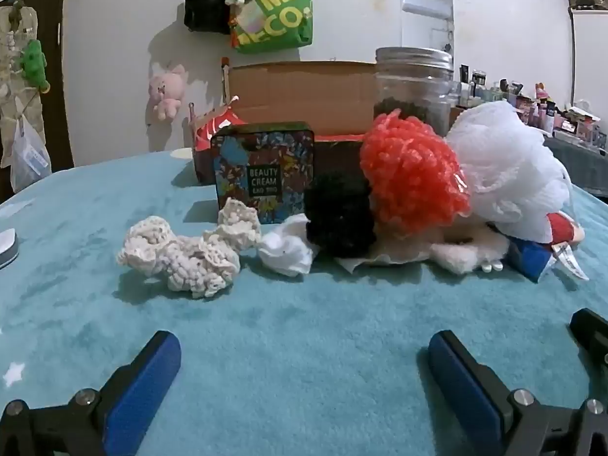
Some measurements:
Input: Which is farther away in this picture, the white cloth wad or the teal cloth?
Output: Of the white cloth wad and the teal cloth, the one sitting further away is the white cloth wad.
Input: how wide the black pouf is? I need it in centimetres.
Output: The black pouf has a width of 3.2 centimetres.
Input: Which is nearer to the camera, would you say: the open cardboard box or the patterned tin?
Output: In the comparison between the open cardboard box and the patterned tin, the closer to the camera is the patterned tin.
